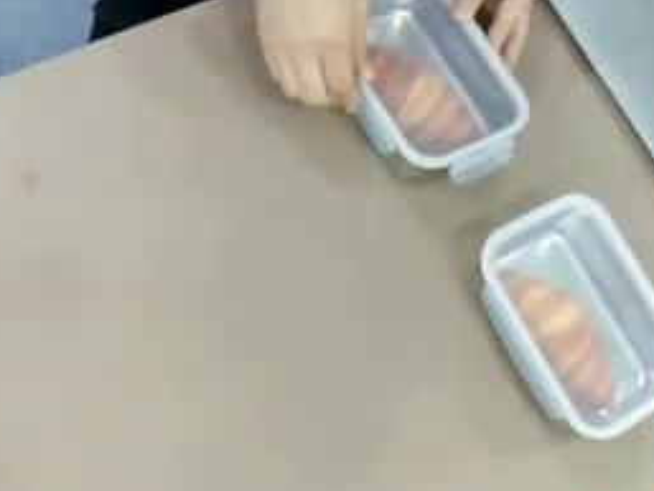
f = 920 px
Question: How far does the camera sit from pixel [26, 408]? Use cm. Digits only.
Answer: 67.5

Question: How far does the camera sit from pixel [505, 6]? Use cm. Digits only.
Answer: 80.4

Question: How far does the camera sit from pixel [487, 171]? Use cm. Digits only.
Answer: 82.8

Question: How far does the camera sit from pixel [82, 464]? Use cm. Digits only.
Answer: 67.0

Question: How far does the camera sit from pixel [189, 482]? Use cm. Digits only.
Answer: 68.2

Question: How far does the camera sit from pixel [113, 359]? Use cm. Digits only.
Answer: 69.9

